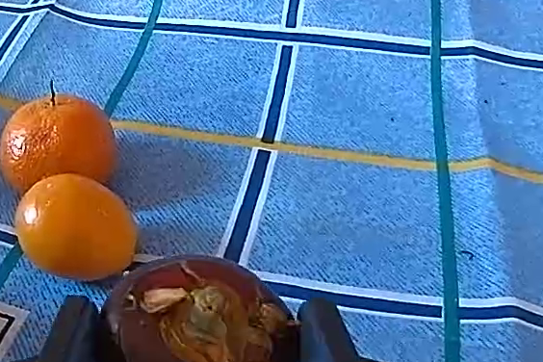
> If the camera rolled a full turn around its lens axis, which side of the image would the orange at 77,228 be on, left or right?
left
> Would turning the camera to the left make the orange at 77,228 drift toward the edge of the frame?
no
